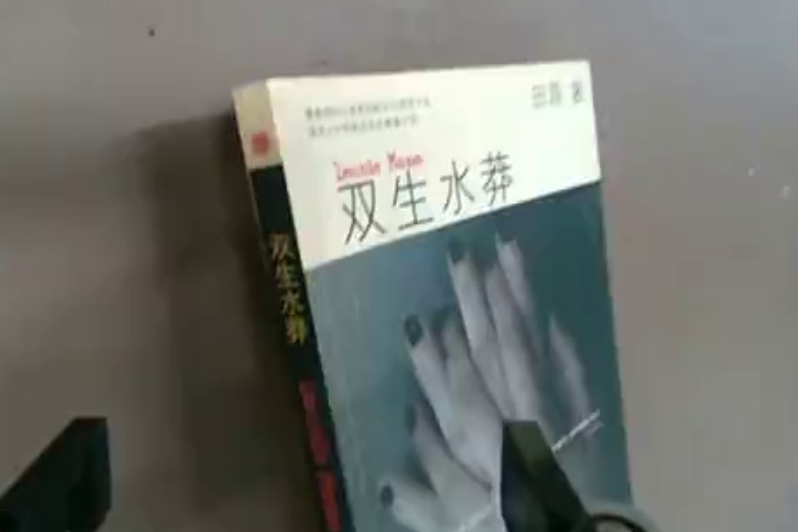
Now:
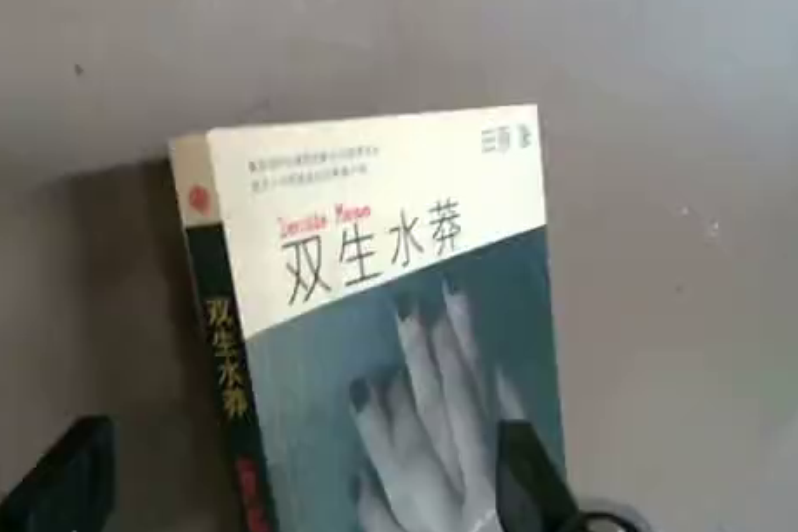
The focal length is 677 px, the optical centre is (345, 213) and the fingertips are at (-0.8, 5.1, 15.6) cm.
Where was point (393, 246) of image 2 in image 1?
[445, 193]
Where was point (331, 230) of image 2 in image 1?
[384, 176]
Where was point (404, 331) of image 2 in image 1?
[456, 274]
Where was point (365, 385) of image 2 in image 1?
[419, 323]
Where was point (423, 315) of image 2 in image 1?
[475, 261]
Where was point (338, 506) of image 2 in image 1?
[394, 433]
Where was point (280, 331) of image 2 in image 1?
[337, 266]
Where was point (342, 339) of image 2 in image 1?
[396, 279]
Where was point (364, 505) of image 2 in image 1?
[419, 434]
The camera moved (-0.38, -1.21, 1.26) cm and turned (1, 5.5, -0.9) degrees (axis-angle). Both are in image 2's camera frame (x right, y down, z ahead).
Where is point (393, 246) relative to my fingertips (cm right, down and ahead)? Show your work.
In image 1: (445, 193)
Lens distortion: small
Corrected for the turn = (445, 193) rotated by (-1, -5.5, 0.9) degrees = (380, 206)
Disparity in y = 206 - 246 = -40 px
Pixels from centre = 206 - 213 = -7 px
Depth = (focal length * move down - pixels from centre * move ahead) / disparity = (677 * (-1.21) - (-7) * 1.26) / (-40) = (-819.17 - (-8.82)) / (-40) = -810.35 / (-40) = 20.3 cm
Right of the camera = (x - centre x) * depth / focal length = (393 - 345) * 20.3 / 677 = 1.4 cm
Down from the camera = (y - centre y) * depth / focal length = (246 - 213) * 20.3 / 677 = 1.0 cm
Offset = (right, down, depth) - fingertips = (1.4, 1.0, 20.3) - (-0.8, 5.1, 15.6) = (2.2, -4.1, 4.7) cm
Is that point where the fingertips would close? no
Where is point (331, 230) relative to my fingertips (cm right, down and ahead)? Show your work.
In image 1: (384, 176)
Lens distortion: small
Corrected for the turn = (384, 176) rotated by (-1, -5.5, 0.9) degrees = (319, 188)
Disparity in y = 188 - 230 = -42 px
Pixels from centre = 188 - 213 = -25 px
Depth = (focal length * move down - pixels from centre * move ahead) / disparity = (677 * (-1.21) - (-25) * 1.26) / (-42) = (-819.17 - (-31.5)) / (-42) = -787.67 / (-42) = 18.8 cm
Right of the camera = (x - centre x) * depth / focal length = (331 - 345) * 18.8 / 677 = -0.4 cm
Down from the camera = (y - centre y) * depth / focal length = (230 - 213) * 18.8 / 677 = 0.5 cm
Offset = (right, down, depth) - fingertips = (-0.4, 0.5, 18.8) - (-0.8, 5.1, 15.6) = (0.4, -4.6, 3.2) cm
Is that point where the fingertips would close? no
